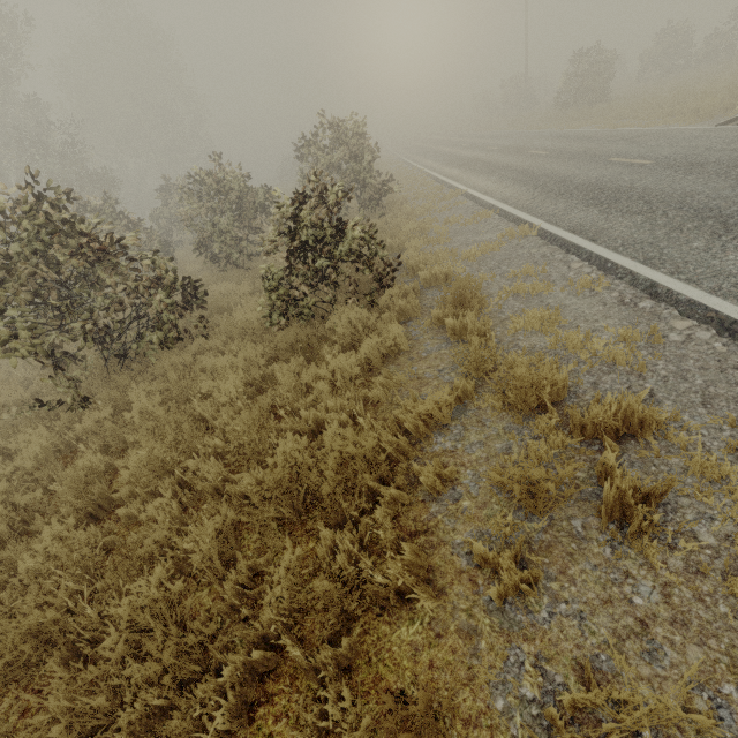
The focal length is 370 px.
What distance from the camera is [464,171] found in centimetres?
1645

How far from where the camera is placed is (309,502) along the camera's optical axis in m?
3.89

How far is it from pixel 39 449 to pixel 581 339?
7.36m

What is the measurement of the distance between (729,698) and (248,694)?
283cm

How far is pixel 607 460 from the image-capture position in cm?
288

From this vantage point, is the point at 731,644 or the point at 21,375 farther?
the point at 21,375

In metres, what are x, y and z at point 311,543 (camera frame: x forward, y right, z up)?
(3.48, -0.54, -1.65)

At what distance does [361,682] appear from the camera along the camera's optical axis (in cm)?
251

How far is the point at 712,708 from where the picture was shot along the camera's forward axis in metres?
1.88

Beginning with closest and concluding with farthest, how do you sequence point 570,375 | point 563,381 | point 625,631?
point 625,631 → point 563,381 → point 570,375

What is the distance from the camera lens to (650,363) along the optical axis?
3.98m

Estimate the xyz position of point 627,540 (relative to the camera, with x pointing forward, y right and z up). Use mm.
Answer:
(2621, 1839, -1216)

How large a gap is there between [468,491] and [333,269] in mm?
4602

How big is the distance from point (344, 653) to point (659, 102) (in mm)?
25493

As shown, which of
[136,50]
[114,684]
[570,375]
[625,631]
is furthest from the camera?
[136,50]

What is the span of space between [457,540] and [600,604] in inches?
39.7

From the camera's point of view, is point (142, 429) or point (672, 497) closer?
point (672, 497)

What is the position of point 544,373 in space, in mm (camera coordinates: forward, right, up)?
(3676, 1752, -40)

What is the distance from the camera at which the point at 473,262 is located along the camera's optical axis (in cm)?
776

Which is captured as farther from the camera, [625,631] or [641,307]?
[641,307]

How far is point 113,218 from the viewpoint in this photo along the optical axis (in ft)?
41.0
